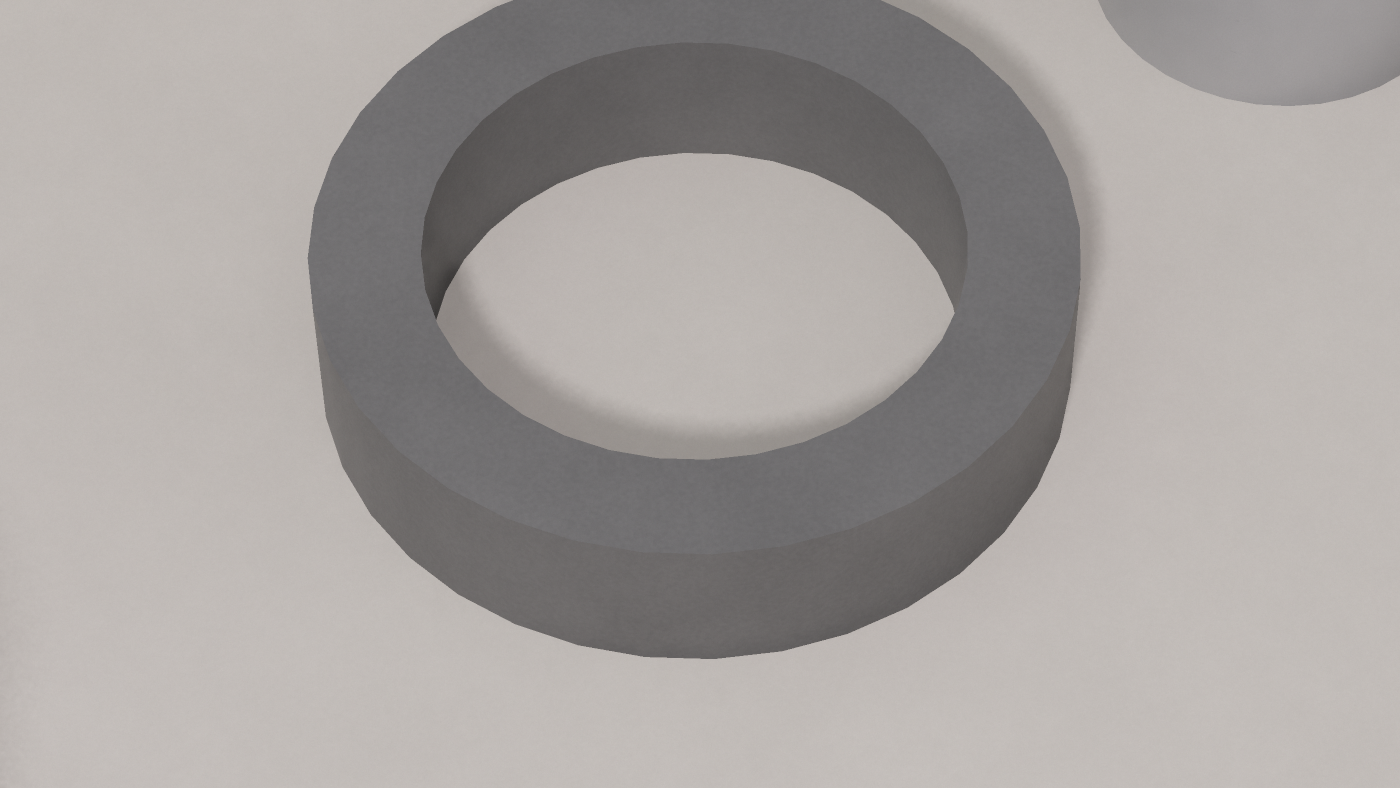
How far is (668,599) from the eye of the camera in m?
0.578

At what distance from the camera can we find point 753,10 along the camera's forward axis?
63.0 cm

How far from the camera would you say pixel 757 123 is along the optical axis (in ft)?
2.093

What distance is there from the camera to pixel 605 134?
25.12 inches

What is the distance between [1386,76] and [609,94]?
0.118 meters

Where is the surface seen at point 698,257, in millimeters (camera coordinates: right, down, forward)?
(0, -20, 632)

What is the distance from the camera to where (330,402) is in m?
0.603

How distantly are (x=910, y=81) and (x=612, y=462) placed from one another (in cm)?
8.0

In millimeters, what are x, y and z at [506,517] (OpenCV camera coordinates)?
(-26, 16, 573)

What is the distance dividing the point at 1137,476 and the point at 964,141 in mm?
53

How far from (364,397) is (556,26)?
0.073 metres

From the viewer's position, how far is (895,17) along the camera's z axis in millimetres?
629

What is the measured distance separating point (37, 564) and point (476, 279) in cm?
7.8

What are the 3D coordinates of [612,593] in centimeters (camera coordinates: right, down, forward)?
(-1.2, 2.7, 57.8)

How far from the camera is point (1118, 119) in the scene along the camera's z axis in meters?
0.649

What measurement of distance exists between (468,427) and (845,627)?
0.058 metres

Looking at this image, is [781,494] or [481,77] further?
[481,77]

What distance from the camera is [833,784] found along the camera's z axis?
1.888 ft

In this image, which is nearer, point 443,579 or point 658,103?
point 443,579

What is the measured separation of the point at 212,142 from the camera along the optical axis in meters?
0.647

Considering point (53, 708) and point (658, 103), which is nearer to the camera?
point (53, 708)
